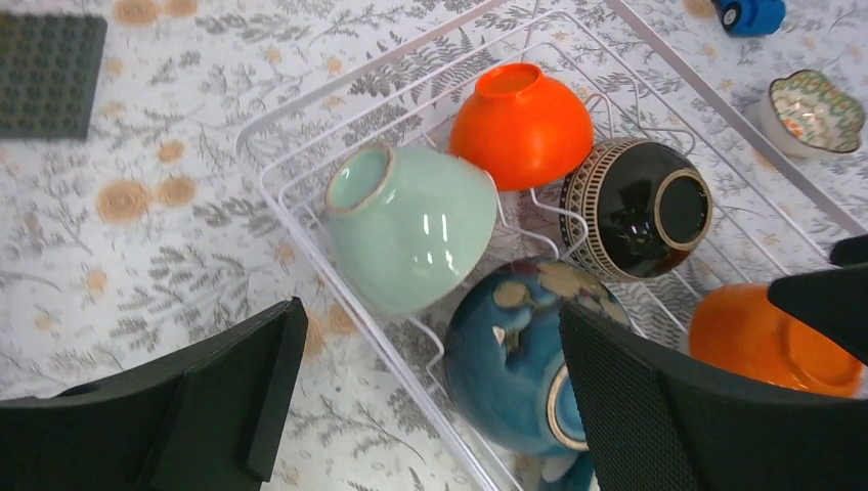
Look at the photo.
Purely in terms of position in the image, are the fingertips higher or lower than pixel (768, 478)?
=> higher
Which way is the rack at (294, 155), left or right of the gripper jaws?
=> left
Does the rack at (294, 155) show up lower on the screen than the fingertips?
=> no
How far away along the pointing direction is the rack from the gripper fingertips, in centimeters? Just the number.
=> 22.8
